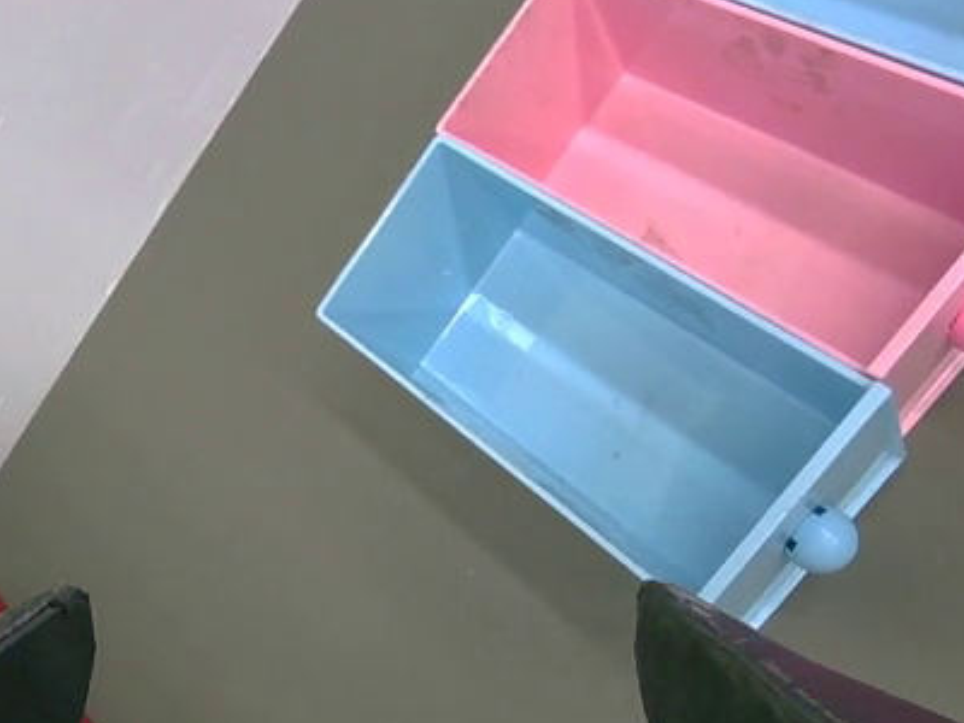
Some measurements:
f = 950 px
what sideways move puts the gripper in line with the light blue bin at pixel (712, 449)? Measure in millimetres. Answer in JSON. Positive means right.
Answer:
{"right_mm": 121}
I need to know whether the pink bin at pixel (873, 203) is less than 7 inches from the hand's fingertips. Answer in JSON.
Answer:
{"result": false}
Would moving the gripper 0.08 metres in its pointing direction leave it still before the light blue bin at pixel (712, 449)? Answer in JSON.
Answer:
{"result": true}
